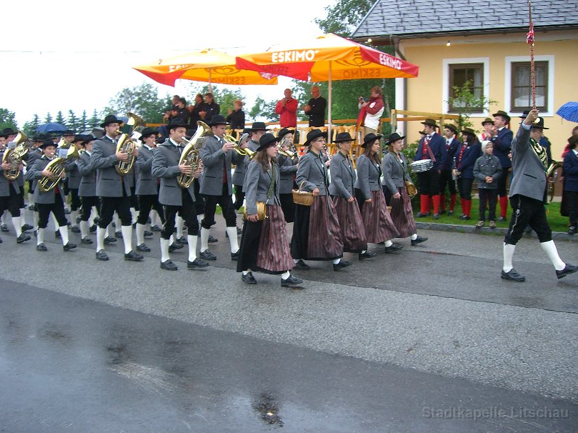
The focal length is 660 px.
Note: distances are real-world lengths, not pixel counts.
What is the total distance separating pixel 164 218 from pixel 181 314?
338cm

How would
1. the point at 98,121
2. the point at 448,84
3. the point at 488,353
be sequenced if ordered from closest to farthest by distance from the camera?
the point at 488,353 < the point at 448,84 < the point at 98,121

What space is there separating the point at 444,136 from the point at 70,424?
11524 millimetres

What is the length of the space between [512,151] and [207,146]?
4400 millimetres

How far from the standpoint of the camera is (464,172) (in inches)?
501

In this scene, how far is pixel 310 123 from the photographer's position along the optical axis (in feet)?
52.3

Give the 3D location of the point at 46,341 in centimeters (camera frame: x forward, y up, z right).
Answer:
(630, -120, -233)

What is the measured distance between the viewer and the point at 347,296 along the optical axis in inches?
299

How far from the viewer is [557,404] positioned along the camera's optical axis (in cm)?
466

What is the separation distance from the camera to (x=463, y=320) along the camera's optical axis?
21.5 feet

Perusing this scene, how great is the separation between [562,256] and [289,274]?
4423 millimetres

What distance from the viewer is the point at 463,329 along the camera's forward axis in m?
6.29

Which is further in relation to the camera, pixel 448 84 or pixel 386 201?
pixel 448 84

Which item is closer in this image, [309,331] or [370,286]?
[309,331]

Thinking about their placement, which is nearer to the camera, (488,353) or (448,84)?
(488,353)

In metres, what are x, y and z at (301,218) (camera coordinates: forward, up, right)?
(9.30, -0.03, 0.17)

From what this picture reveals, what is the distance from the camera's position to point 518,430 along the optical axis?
4.25 metres

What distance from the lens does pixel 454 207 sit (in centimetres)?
1350

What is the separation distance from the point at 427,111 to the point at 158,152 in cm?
1057

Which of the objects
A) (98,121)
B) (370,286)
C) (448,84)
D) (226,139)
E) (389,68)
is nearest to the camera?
(370,286)

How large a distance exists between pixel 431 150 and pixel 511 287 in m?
5.84

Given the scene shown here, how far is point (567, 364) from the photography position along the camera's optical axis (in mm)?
5361

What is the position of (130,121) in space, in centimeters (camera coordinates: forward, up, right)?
(1280, 185, -310)
